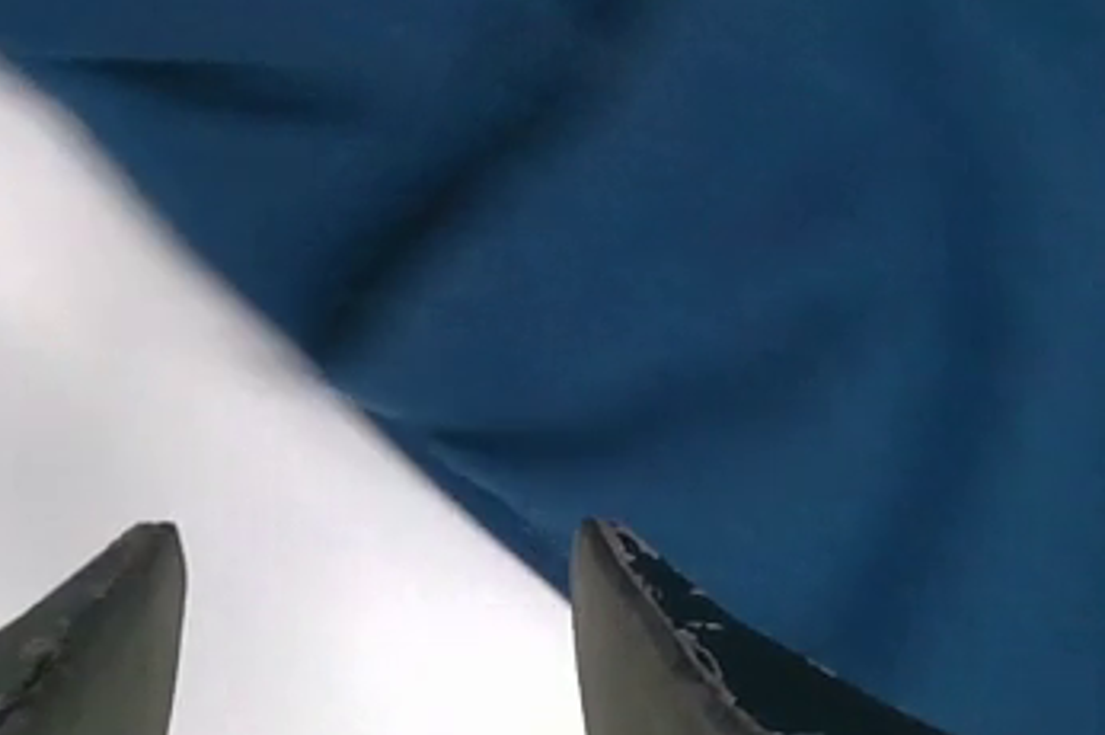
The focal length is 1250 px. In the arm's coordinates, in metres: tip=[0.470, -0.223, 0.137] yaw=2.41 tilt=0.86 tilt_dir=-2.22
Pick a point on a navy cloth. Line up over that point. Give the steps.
Navy cloth: at (784, 87)
Spot straight below the gripper: (434, 477)
Gap right in the picture: about 0.074 m
Gap up in the picture: about 0.081 m
Picture right, in the arm's axes = (cos(yaw), sin(yaw)) = (cos(2.41), sin(2.41)) = (-0.744, 0.668)
Picture up, in the arm's axes = (-sin(yaw), cos(yaw)) = (-0.668, -0.744)
Move = gap right * picture right + gap up * picture up = 0.074 * (-0.744, 0.668) + 0.081 * (-0.668, -0.744) = (-0.109, -0.011) m
New position = tip + move = (0.470, -0.223) + (-0.109, -0.011) = (0.361, -0.234) m
Length of the move = sqrt((-0.109)^2 + (-0.011)^2) = 0.110 m
Lined up to begin with (within 0.02 m)? 0.110 >= 0.02, so no
